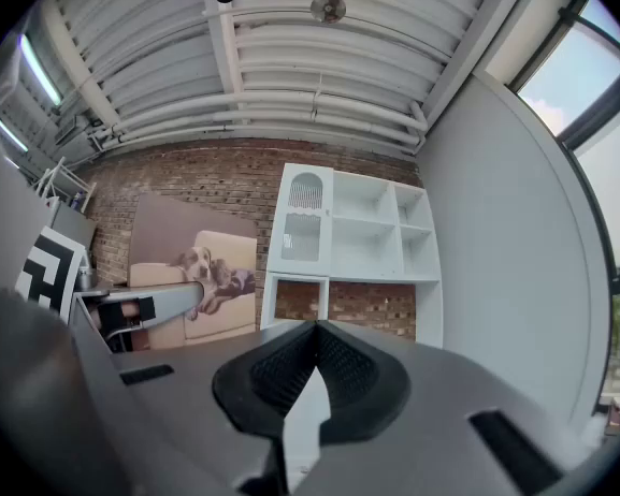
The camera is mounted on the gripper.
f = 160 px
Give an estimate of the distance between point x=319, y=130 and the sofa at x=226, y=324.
158 centimetres or so.
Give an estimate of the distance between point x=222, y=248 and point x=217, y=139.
185 centimetres or so.
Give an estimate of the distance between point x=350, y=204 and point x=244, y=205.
80 centimetres or so.
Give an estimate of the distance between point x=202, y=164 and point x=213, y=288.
163 centimetres or so.
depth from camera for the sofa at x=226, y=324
I'd estimate 18 centimetres.
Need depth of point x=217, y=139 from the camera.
About 136 centimetres from the camera.
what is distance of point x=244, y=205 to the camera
116 centimetres from the camera.
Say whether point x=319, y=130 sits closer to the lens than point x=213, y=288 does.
No.
